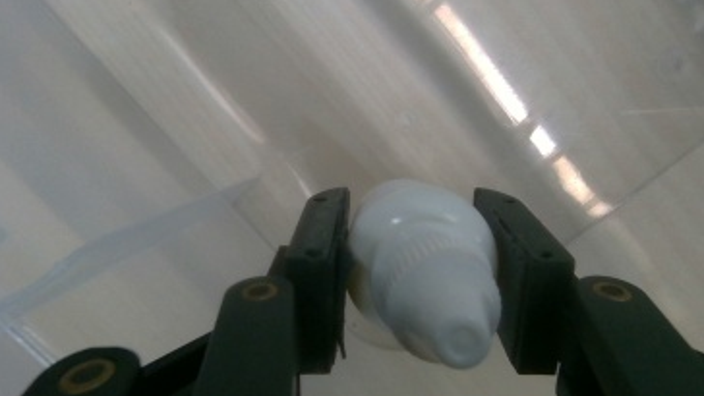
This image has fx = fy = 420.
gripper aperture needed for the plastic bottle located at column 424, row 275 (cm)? 2.8 centimeters
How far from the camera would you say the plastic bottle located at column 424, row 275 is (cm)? 6.9 centimeters
